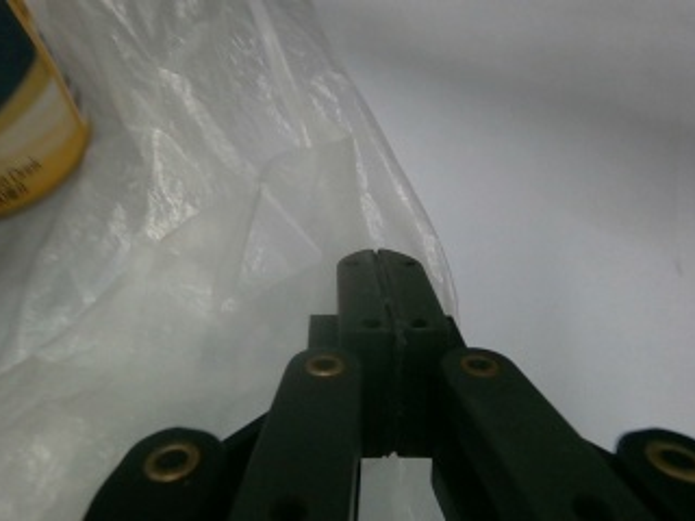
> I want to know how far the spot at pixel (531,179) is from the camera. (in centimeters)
17.1 cm
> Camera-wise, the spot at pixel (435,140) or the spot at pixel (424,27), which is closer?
the spot at pixel (435,140)
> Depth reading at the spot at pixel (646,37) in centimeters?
23.0 cm
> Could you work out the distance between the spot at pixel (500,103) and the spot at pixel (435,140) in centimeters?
3.8 cm
